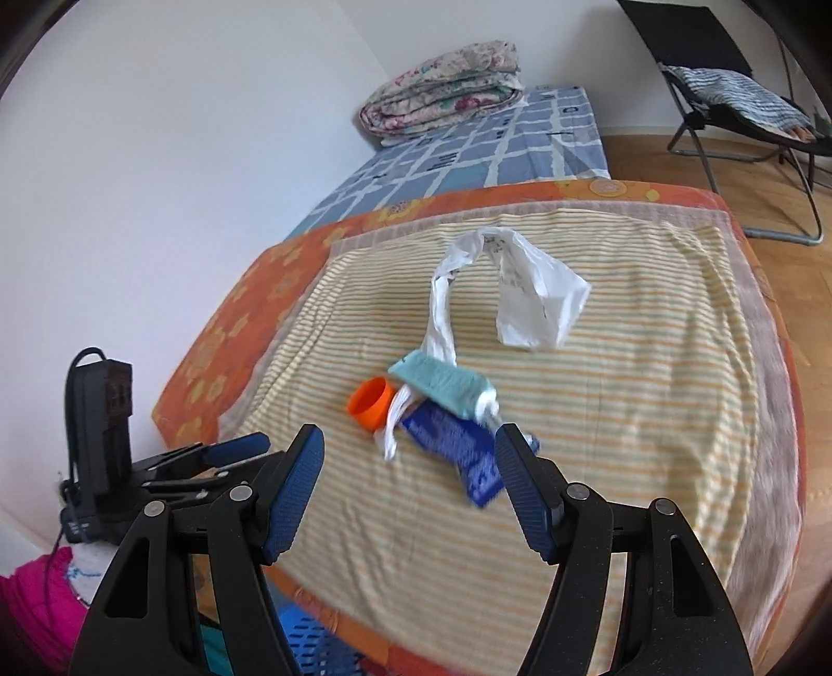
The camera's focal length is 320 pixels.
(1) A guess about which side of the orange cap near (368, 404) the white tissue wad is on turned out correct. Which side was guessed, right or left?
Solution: right
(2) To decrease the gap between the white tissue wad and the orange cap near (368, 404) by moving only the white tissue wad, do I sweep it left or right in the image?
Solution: left
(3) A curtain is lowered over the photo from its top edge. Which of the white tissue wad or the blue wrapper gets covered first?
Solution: the white tissue wad
